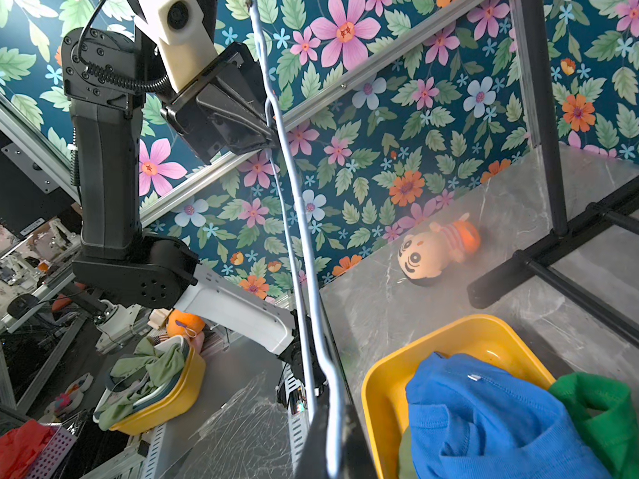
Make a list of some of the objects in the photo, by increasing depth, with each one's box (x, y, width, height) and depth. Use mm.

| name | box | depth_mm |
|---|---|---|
| orange toy | [398, 213, 83, 72] | 626 |
| green cloth garment | [98, 337, 88, 93] | 715 |
| yellow plastic bin | [110, 348, 96, 87] | 751 |

